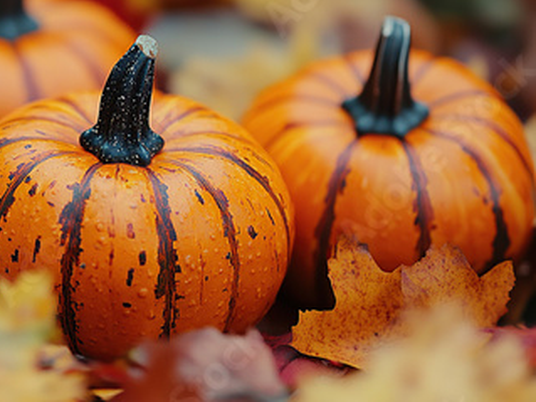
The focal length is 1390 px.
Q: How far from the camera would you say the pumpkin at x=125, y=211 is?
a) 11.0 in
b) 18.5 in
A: b
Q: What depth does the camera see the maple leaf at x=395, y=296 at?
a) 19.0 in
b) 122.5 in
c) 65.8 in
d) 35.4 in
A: a
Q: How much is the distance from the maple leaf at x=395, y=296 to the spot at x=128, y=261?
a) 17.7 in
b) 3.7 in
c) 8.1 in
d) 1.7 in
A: b
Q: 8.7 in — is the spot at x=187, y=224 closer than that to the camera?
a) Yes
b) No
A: b
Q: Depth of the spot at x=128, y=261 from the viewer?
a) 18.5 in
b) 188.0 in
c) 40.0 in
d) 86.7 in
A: a
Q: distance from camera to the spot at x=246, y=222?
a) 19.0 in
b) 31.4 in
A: a
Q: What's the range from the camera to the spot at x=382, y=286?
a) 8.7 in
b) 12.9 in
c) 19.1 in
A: c
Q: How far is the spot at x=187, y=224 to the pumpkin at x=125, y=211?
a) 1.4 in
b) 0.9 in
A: b
